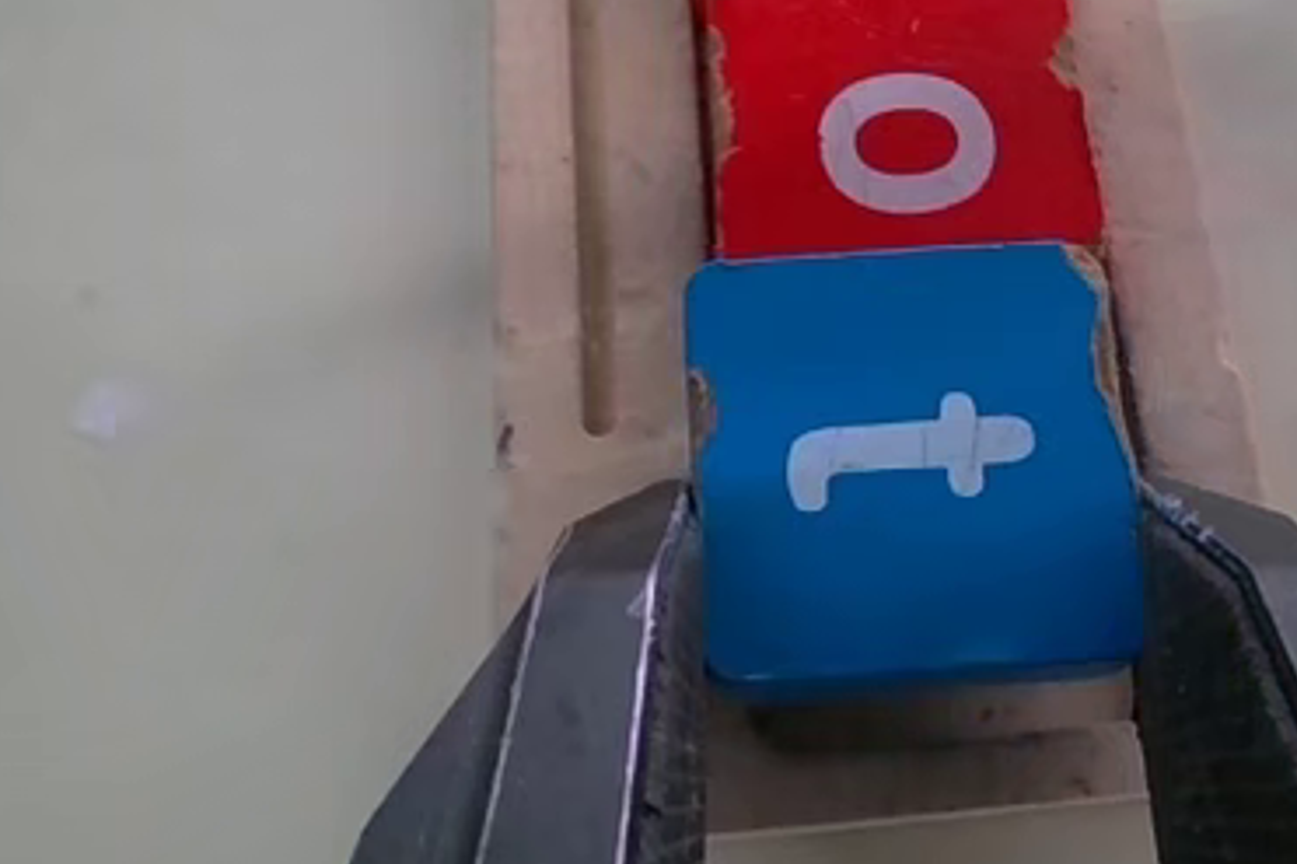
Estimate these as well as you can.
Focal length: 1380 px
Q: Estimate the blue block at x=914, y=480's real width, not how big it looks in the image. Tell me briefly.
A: The width across the blue block at x=914, y=480 works out to 3.0 centimetres.
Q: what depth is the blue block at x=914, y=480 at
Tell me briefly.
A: The depth of the blue block at x=914, y=480 is 9.5 centimetres.
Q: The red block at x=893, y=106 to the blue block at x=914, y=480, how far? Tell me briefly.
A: distance from the red block at x=893, y=106 to the blue block at x=914, y=480 is roughly 3.3 centimetres
